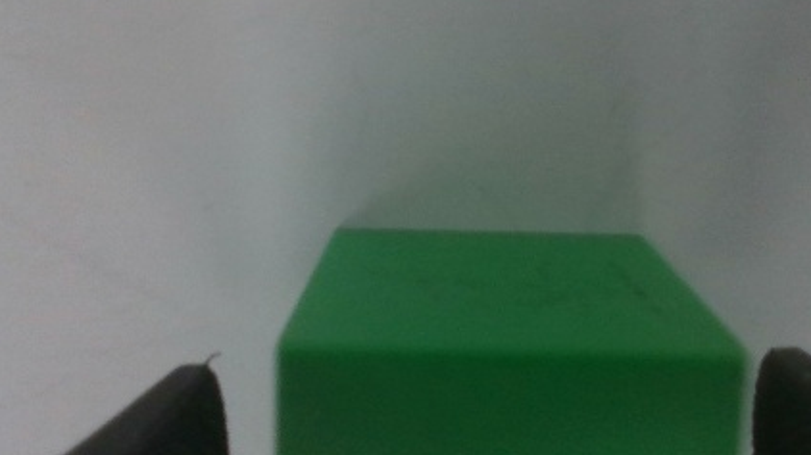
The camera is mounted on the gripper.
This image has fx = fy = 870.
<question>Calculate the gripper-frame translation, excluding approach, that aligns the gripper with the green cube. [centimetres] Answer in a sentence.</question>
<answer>To face the green cube head-on, the hand should translate 0.1 cm right and 1.8 cm up.</answer>
